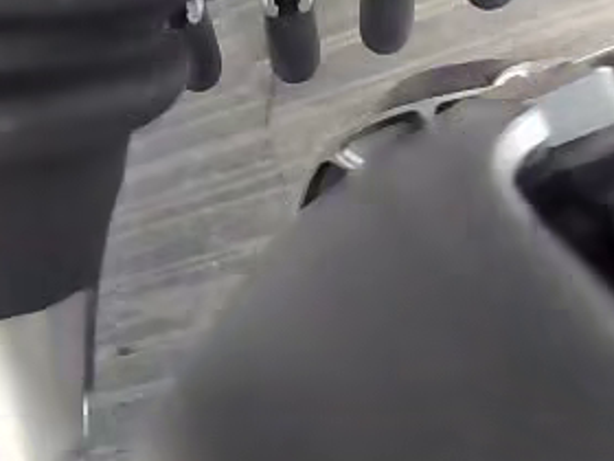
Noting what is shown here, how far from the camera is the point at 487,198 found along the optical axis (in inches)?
5.69

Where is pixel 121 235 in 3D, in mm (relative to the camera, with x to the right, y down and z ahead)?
(-173, 5, 602)

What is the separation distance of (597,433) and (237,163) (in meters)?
0.507

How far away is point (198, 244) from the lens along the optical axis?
1.950 feet

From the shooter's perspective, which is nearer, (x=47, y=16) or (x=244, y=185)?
(x=47, y=16)

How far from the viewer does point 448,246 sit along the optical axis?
5.22 inches

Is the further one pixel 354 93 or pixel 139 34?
pixel 354 93

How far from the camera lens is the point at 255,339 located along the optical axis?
0.102 metres

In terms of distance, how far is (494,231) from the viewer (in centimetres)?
13.4

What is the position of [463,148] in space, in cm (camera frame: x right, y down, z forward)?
(3.8, -2.0, 17.0)

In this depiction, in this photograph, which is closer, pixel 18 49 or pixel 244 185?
pixel 18 49

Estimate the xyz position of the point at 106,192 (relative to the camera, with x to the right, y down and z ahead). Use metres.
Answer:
(-0.020, -0.004, 0.065)

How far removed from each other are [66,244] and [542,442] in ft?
0.215

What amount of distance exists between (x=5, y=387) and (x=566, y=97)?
8.10 inches

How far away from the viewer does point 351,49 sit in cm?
55.1

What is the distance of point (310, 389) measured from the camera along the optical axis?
9.6cm

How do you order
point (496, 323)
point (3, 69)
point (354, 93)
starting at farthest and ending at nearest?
point (354, 93), point (496, 323), point (3, 69)

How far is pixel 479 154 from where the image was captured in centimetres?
16.5

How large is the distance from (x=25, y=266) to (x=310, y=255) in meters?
0.086

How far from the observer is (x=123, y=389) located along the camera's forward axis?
636 mm

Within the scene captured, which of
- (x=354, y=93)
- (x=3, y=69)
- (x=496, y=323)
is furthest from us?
(x=354, y=93)
